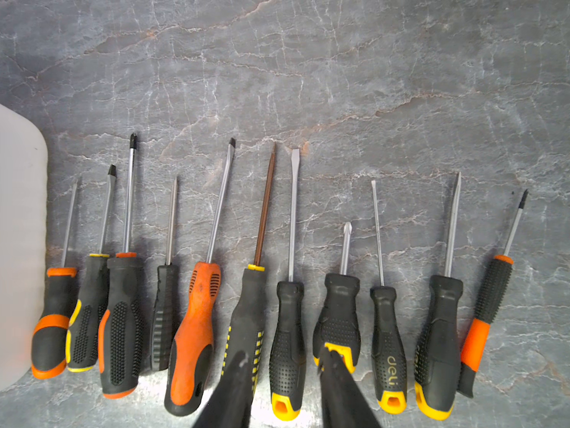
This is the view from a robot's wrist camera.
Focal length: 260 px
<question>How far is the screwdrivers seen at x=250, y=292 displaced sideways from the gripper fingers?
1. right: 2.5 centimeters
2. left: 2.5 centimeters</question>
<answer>2.</answer>
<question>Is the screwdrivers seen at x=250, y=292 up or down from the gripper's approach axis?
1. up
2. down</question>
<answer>2.</answer>
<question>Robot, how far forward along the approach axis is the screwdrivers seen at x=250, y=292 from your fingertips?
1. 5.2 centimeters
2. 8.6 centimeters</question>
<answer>2.</answer>
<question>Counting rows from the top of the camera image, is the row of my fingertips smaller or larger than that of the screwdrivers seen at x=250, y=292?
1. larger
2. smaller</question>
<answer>1.</answer>
